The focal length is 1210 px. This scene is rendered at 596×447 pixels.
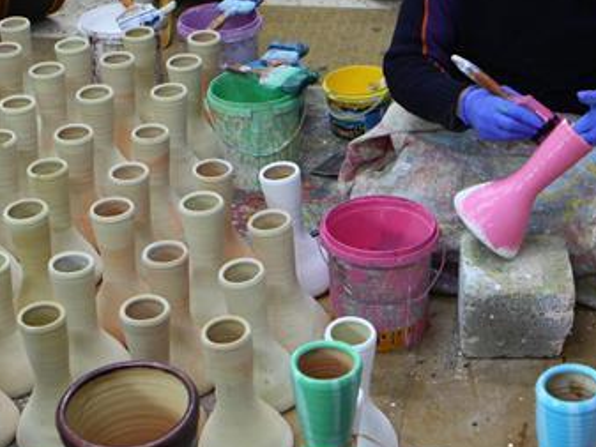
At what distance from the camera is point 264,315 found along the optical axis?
2213 mm

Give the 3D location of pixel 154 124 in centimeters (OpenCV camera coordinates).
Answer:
(-33, -23, 285)

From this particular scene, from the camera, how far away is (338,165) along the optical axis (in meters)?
3.24

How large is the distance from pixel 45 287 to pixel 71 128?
1.53 feet

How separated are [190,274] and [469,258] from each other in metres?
0.57

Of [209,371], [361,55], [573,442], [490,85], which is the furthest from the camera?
[361,55]

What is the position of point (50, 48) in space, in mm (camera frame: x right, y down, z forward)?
(-815, -581, 4139)

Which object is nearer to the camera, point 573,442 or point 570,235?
point 573,442

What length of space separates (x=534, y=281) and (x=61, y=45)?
1.45m

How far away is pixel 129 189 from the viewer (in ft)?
8.33

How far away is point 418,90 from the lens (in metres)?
2.66

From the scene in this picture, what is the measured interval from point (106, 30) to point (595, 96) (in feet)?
5.84

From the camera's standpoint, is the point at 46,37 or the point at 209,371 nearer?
the point at 209,371

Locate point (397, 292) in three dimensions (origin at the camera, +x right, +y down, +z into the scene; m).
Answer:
(0.20, 0.14, 2.47)

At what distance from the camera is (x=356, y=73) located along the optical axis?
3418mm

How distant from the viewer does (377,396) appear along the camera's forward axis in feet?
8.00

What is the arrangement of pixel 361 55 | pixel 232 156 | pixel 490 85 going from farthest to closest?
1. pixel 361 55
2. pixel 232 156
3. pixel 490 85

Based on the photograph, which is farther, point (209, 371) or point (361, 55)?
point (361, 55)

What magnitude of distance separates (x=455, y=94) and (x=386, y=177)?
11.1 inches

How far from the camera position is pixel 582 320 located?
2.61 metres

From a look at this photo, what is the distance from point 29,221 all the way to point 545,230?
1.07 metres

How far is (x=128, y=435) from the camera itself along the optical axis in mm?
1711

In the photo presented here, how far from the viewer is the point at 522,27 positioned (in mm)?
2702
